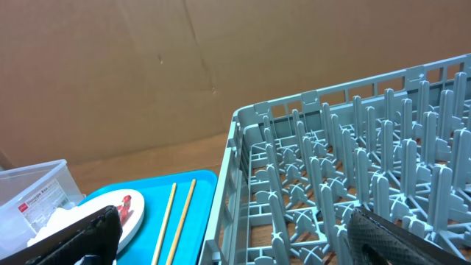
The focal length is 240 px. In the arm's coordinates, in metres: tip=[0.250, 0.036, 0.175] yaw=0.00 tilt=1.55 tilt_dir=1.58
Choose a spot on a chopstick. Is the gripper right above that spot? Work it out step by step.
Chopstick: at (174, 187)
Going straight down, the gripper lands: below the image
Offset right in the image ~ -0.173 m
Offset up in the image ~ 0.297 m
Image right, in the arm's axes = (cos(yaw), sin(yaw)) = (cos(0.00), sin(0.00)) = (1.000, 0.000)
Image up, in the arm's axes = (-sin(yaw), cos(yaw)) = (0.000, 1.000)
Move = offset right * image right + offset up * image up = -0.173 * (1.000, 0.000) + 0.297 * (0.000, 1.000) = (-0.173, 0.297) m
Target = tip + move = (0.250, 0.036) + (-0.173, 0.297) = (0.077, 0.333) m
Length of the move = sqrt((-0.173)**2 + 0.297**2) = 0.344 m
Lined up (within 0.02 m)? 0.344 >= 0.02, so no
